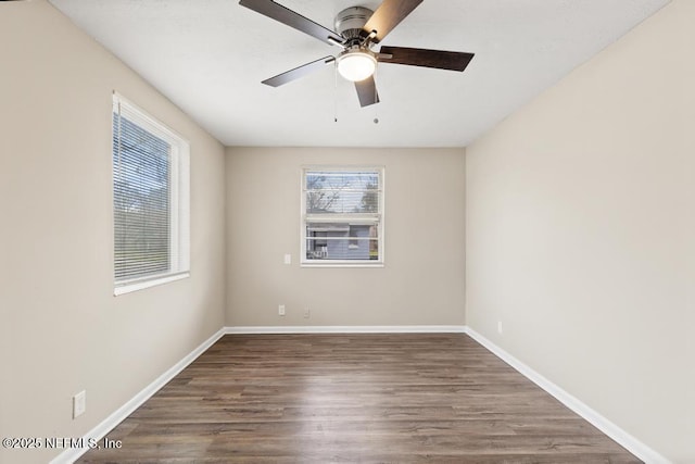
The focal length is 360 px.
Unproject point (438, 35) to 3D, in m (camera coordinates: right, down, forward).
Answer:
(0.54, -1.16, 2.15)

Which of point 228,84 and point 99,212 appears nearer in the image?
point 99,212

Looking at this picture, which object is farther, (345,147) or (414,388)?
(345,147)

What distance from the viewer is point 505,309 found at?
3664 mm

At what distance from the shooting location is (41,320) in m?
1.80

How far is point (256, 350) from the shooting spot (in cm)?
394

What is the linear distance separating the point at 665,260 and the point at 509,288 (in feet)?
5.62

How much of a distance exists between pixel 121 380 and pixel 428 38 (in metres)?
2.96

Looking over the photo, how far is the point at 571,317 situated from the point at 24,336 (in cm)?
326

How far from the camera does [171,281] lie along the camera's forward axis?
3.19 metres

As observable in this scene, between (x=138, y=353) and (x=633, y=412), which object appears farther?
(x=138, y=353)

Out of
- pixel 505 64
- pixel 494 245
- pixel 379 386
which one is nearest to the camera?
pixel 505 64

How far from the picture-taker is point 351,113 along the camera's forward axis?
135 inches

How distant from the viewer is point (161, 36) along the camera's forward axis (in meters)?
2.16

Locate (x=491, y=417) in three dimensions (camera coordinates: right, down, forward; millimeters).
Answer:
(978, 1262, 2477)

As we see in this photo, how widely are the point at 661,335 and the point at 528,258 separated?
4.41 feet

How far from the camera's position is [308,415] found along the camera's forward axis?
8.18ft

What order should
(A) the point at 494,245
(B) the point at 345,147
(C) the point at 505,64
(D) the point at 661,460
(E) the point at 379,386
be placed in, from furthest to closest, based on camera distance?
(B) the point at 345,147 → (A) the point at 494,245 → (E) the point at 379,386 → (C) the point at 505,64 → (D) the point at 661,460

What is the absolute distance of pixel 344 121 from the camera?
3.65 m

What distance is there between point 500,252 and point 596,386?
1.61m

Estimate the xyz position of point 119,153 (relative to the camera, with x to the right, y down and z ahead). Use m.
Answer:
(-1.58, -0.54, 2.53)

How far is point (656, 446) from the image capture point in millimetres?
1955

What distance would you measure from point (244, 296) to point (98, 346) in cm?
243
